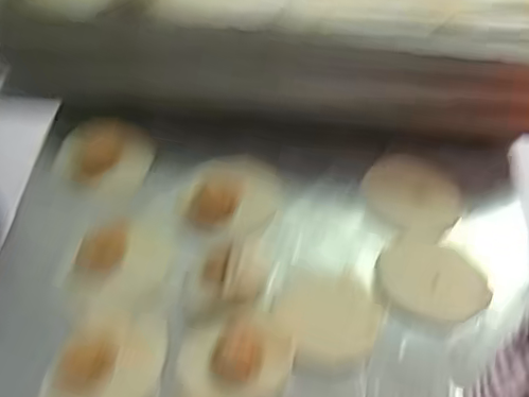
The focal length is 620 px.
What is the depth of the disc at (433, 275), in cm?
55.2
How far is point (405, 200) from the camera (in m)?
0.610
